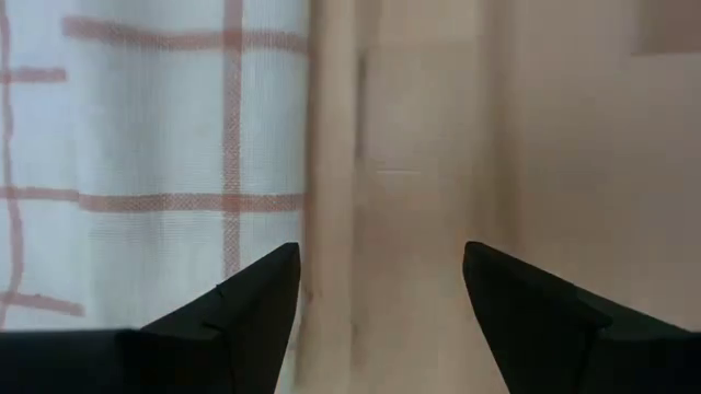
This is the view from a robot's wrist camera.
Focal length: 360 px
What lateral offset separates the towel seen at (153, 164) from the gripper's fingertips, in inches? Round it.
left 4 inches
Teleop check — nudging the hand 4 inches forward, would it still be short of the towel seen at (153, 164)? Yes or no?
no
